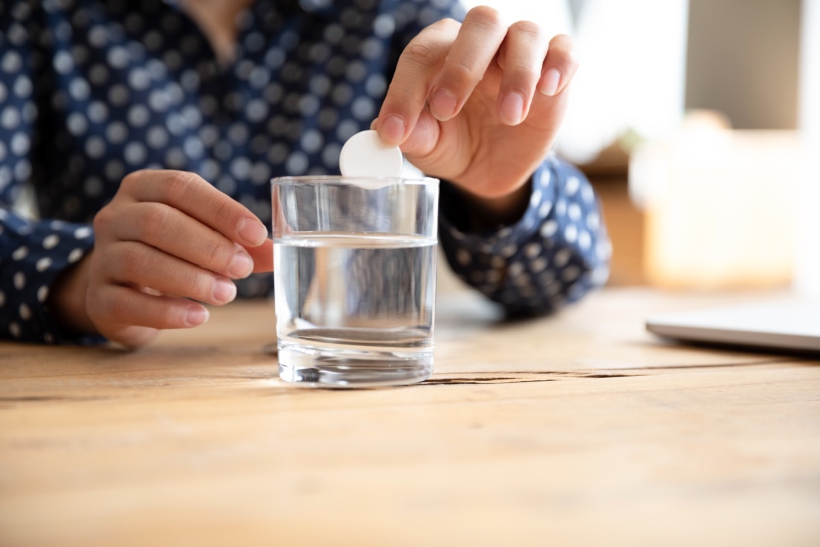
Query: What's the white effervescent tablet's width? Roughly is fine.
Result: Around 27 millimetres, I'd say.
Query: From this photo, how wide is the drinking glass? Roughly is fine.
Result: Just about 64 millimetres.
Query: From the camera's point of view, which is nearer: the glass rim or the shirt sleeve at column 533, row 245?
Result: Closer: the glass rim
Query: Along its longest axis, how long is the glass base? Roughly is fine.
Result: close to 62 millimetres
